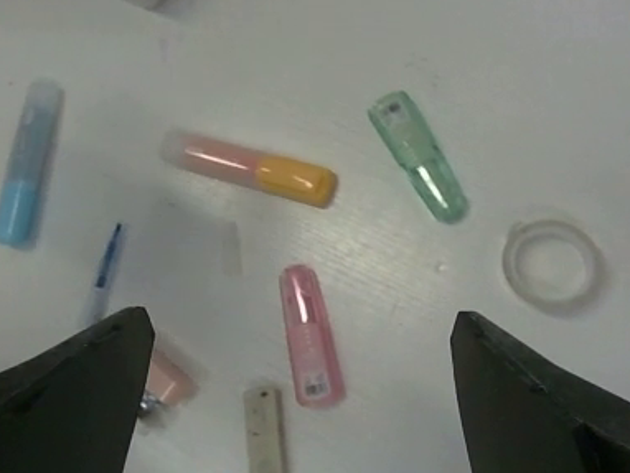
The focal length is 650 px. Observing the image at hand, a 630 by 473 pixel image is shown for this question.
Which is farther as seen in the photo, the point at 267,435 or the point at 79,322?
the point at 79,322

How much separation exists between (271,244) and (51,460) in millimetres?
313

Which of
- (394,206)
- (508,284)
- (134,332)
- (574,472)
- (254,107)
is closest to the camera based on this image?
(574,472)

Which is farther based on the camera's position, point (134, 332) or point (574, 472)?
point (134, 332)

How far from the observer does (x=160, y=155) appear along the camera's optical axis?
0.439m

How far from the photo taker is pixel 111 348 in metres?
0.124

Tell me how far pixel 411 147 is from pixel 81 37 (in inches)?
10.18

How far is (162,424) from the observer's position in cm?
41.0

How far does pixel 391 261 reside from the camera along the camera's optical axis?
1.273 ft

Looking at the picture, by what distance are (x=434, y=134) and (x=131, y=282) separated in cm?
21.9

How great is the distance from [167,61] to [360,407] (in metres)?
0.265

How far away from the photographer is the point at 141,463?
0.410 m

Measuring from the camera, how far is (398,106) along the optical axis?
1.280 feet

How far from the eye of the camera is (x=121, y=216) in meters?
0.440

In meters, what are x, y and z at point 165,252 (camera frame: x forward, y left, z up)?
(0.427, 0.098, -0.011)

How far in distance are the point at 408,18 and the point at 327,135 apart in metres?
0.090

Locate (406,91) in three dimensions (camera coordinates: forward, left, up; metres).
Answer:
(0.402, -0.057, 0.090)

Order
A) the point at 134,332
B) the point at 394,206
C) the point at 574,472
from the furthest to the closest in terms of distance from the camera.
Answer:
1. the point at 394,206
2. the point at 134,332
3. the point at 574,472

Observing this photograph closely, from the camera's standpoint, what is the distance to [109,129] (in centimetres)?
45.3

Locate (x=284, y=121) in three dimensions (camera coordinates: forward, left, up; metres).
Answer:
(0.419, 0.020, 0.074)

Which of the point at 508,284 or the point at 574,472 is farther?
the point at 508,284

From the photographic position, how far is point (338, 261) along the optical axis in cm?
39.6

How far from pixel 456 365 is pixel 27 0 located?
471 mm
